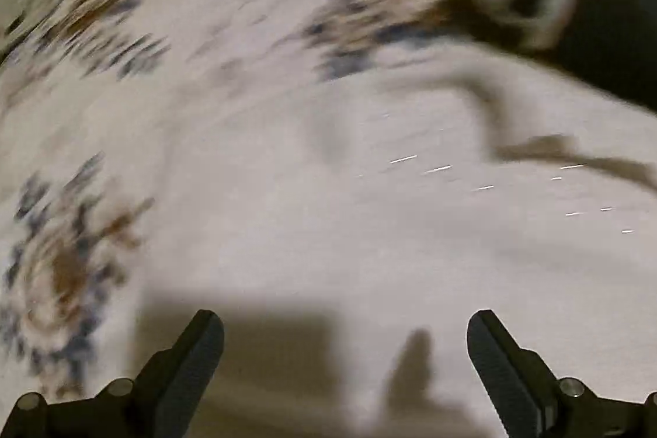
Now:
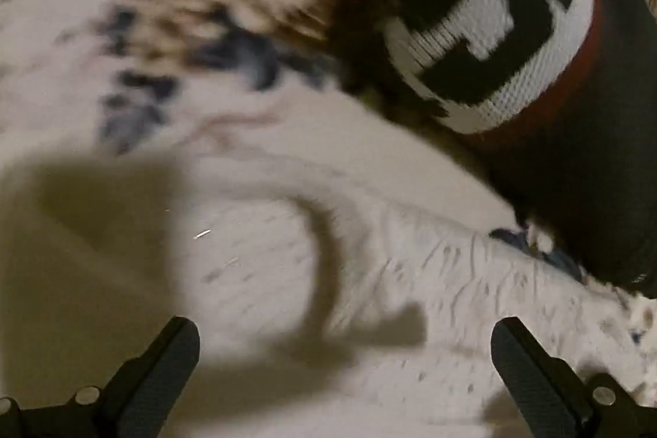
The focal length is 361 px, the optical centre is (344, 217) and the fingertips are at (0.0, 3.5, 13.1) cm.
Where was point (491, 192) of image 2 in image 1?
[591, 86]
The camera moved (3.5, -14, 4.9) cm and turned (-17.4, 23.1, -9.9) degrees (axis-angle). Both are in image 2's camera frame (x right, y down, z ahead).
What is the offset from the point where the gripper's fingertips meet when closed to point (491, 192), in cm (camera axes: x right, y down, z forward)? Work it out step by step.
Match in image 1: (591, 86)
Lens distortion: too large to triangulate
Depth: about 20.9 cm
Right of the camera: about 9.0 cm
Down from the camera: about -1.5 cm
Offset = (right, down, depth) - fingertips = (9.0, -1.5, 20.9) - (0.0, 3.5, 13.1) = (9.0, -5.0, 7.8) cm
Between the fingers? no
